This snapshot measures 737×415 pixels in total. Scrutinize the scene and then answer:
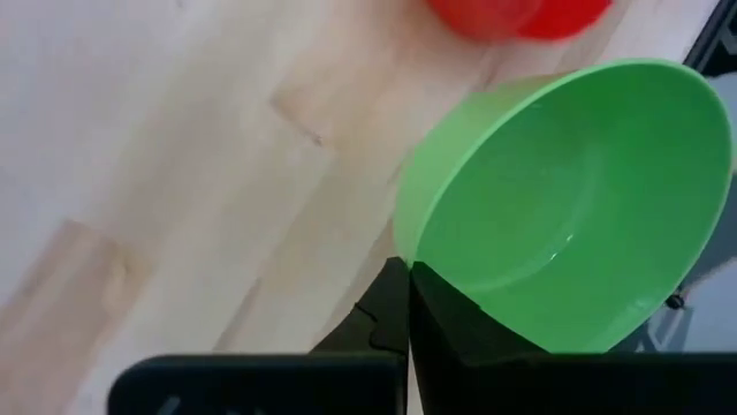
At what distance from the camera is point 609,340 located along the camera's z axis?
0.14m

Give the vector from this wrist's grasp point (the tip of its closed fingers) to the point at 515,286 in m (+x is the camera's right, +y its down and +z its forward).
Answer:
(0.053, 0.013, 0.053)

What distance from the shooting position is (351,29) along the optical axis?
0.624ft

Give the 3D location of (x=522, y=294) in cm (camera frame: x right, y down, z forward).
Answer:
(6.5, 3.5, 16.1)

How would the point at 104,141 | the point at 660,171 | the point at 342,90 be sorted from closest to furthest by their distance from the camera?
1. the point at 660,171
2. the point at 104,141
3. the point at 342,90

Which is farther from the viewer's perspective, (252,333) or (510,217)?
(252,333)

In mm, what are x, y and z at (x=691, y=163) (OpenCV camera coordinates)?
(113, -17, 131)

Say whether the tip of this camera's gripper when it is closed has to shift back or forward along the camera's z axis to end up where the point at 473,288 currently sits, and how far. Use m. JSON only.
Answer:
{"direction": "forward", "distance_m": 0.049}

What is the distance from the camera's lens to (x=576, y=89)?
12.7 centimetres

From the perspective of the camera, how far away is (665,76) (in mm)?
110

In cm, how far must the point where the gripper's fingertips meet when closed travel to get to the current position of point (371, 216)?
10.4

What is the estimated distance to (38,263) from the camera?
16.2 centimetres

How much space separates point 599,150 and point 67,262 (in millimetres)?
232

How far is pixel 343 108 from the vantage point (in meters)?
0.20

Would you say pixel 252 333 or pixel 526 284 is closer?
pixel 526 284

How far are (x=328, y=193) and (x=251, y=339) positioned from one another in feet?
0.29

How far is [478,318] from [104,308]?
0.592 feet

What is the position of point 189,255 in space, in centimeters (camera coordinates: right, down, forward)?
(-9.0, 2.1, 18.3)

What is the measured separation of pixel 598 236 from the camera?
0.16 m

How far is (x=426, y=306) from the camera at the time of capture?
0.08m

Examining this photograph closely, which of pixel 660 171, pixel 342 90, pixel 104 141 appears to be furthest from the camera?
pixel 342 90

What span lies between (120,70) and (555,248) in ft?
0.68

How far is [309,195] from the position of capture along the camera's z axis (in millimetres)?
198

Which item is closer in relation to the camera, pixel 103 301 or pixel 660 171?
pixel 660 171

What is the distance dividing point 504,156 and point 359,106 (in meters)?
0.09

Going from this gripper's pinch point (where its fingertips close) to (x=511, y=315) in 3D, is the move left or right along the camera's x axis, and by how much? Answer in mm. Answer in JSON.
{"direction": "right", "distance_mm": 48}

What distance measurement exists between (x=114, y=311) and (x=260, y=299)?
6.7cm
